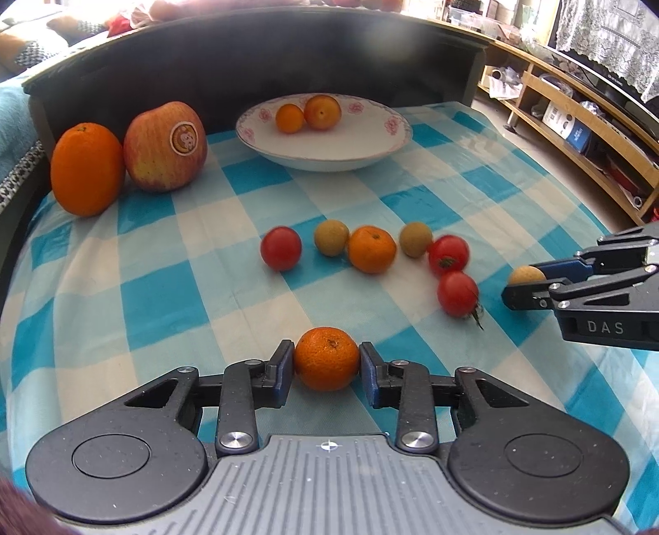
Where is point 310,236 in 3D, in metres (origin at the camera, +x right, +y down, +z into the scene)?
(-0.016, -0.032, 0.229)

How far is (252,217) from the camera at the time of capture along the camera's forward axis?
0.237m

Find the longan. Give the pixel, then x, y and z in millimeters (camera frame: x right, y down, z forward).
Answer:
(526,275), at (134, -2, 181)

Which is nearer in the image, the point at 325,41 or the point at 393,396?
the point at 393,396

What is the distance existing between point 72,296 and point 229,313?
0.399ft

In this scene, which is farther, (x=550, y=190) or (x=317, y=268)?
(x=550, y=190)

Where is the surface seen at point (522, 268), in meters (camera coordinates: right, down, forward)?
(0.133, -0.007, 0.186)

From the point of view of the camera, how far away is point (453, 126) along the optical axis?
0.375 m

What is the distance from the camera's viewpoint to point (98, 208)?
21.1cm

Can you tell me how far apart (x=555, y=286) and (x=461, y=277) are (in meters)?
0.063

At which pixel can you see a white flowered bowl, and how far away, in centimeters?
(383, 142), 30.6 centimeters

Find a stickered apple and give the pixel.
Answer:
[165,147]

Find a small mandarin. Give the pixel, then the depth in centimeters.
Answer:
(326,359), 13.6 centimeters

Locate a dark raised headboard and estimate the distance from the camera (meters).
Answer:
[247,66], 0.281 meters

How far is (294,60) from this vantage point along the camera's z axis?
0.296 metres

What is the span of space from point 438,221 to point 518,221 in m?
0.093

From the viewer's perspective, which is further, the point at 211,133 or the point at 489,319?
the point at 211,133

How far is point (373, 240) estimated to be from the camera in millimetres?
198

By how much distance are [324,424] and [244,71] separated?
0.354 m

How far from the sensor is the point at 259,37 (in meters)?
0.256

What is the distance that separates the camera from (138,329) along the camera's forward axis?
6.45 inches

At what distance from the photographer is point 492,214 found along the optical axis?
0.263 metres
